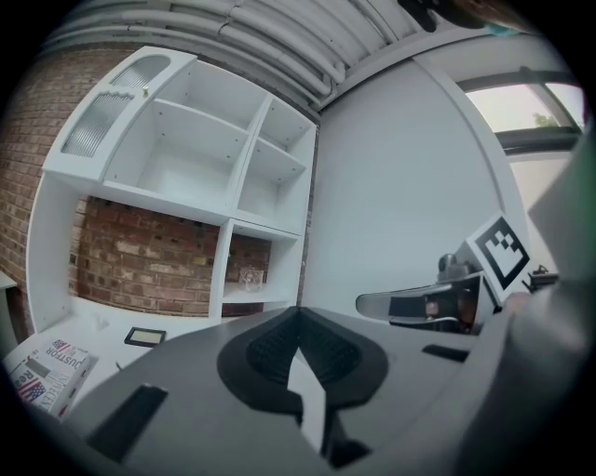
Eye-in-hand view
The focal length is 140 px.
line length the surface at (268, 274) to the surface at (179, 159) (mm): 711
camera range to the surface at (179, 159) (mm): 476
farther object (the surface at (311, 162) | the surface at (323, 136)): surface at (323, 136)
